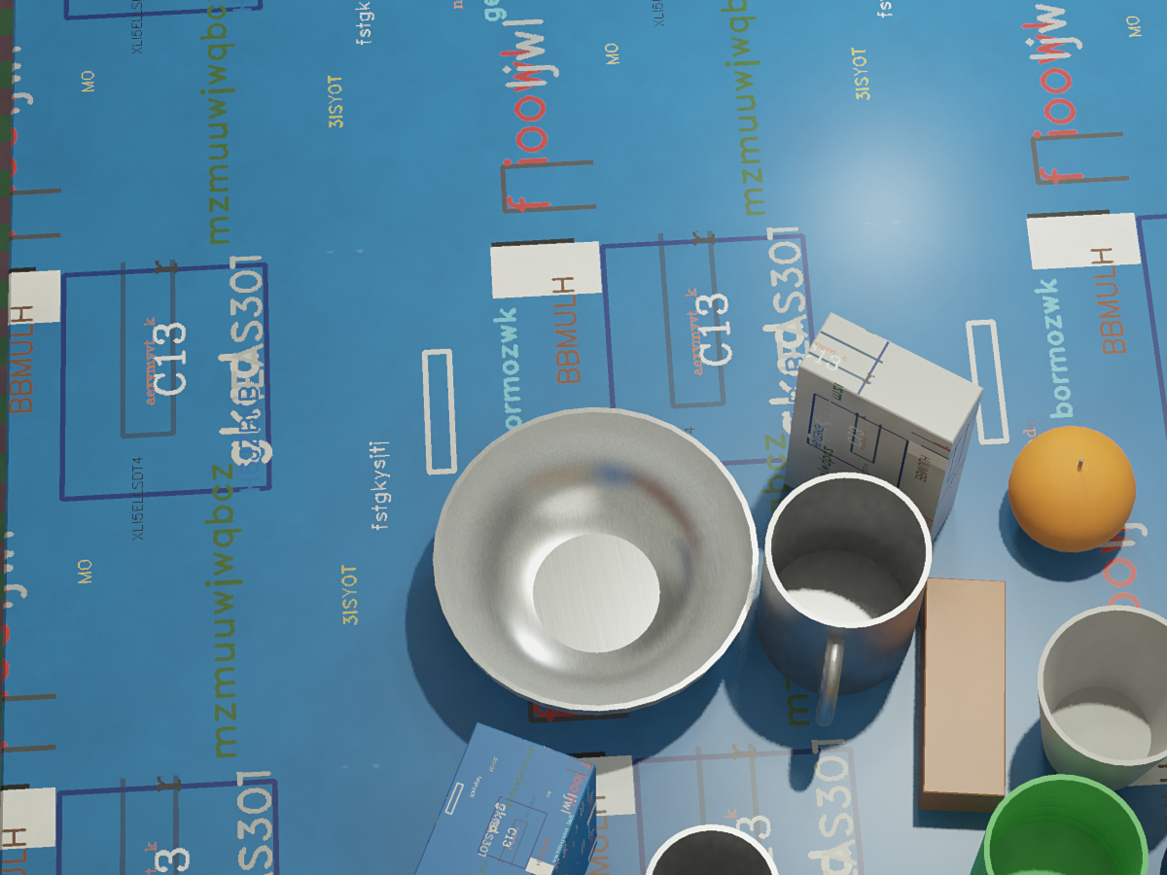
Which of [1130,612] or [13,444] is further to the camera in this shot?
[13,444]

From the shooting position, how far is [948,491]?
6.024ft

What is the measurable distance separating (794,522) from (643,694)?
0.13m

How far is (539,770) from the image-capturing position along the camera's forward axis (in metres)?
1.68

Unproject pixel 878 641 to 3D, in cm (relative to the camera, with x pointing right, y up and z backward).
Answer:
(16.2, -11.2, -177.8)

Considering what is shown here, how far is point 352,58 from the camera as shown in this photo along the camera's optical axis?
202.1 cm

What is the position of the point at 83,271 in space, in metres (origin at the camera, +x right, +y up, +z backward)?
(-0.304, 0.101, -1.964)

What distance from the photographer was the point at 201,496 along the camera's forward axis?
1.91 meters

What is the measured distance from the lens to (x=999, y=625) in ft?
6.02

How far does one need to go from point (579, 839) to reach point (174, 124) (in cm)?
55.4

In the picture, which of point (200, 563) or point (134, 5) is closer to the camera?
point (200, 563)

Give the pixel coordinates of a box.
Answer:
(881, 418)

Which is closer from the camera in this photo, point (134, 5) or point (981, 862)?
point (981, 862)

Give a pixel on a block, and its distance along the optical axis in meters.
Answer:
(962, 695), 1.817 meters

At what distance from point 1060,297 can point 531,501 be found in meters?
0.35

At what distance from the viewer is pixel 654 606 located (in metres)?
1.87

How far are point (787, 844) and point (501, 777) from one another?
0.706 ft

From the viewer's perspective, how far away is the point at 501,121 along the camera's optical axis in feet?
6.57

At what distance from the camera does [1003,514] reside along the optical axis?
1896 mm
